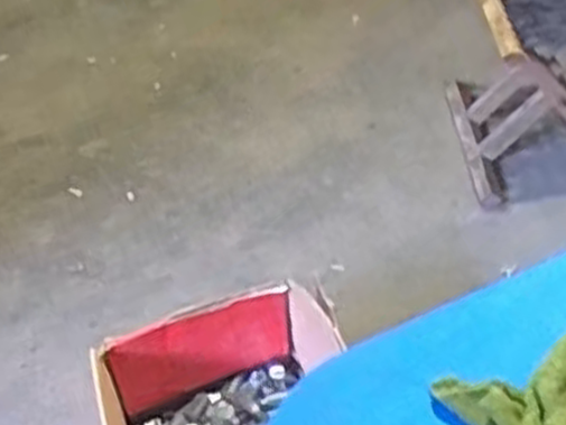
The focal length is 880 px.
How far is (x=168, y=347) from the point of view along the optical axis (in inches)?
43.04

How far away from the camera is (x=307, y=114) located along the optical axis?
5.272ft

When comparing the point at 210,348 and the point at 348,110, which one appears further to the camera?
the point at 348,110

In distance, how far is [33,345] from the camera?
128.2cm

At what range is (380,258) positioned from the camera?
4.534 ft

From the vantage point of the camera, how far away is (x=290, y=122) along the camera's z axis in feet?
5.23

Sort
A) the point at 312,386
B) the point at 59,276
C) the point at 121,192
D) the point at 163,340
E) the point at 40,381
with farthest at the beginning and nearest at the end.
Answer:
the point at 121,192, the point at 59,276, the point at 40,381, the point at 163,340, the point at 312,386

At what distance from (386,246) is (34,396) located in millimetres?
566

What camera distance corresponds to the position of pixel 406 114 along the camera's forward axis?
1.58 metres

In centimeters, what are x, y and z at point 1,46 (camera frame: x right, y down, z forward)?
(-56.5, -33.3, 175.7)

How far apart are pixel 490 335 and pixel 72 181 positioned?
45.71 inches

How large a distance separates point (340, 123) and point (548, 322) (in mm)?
1133

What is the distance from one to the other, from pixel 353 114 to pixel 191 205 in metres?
0.35

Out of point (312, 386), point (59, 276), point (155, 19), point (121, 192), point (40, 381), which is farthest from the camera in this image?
point (155, 19)

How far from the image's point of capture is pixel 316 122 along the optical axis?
5.219 ft

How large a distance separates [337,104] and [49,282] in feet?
2.01

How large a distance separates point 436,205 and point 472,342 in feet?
3.19

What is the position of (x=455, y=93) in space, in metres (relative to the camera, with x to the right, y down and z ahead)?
(0.320, -0.220, 1.605)

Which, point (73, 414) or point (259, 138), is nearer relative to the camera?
point (73, 414)

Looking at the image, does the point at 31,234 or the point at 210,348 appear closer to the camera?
the point at 210,348

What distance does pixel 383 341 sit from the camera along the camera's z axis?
0.47 m

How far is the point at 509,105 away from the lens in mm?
1488

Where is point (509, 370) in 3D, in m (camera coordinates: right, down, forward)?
(0.117, 0.082, 0.457)
